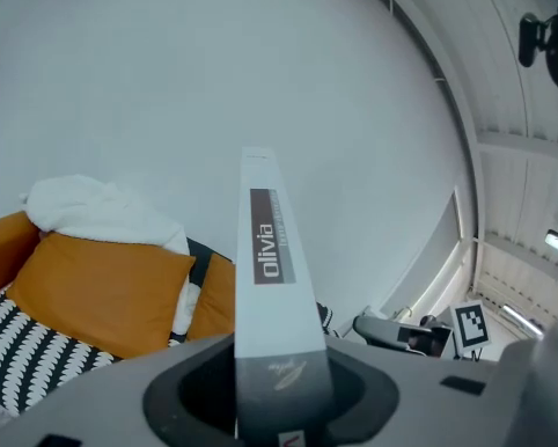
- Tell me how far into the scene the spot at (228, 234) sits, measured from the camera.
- Looks like 73.8 centimeters.
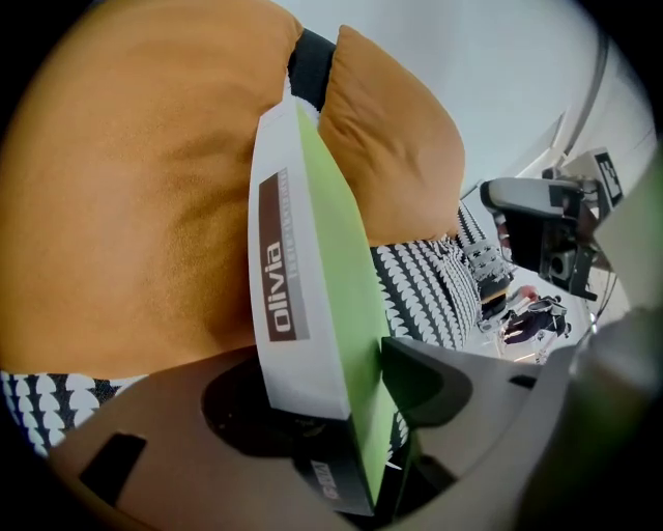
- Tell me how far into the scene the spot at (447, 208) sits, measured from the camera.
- Looks like 34.6 centimeters.
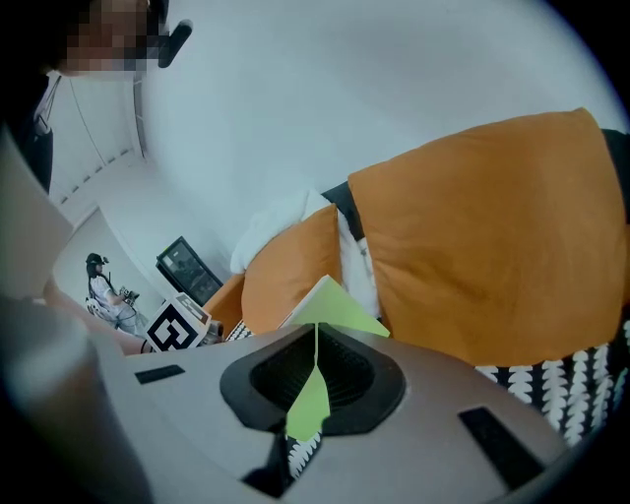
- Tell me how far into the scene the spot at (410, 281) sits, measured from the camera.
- Looks like 20.5 centimeters.
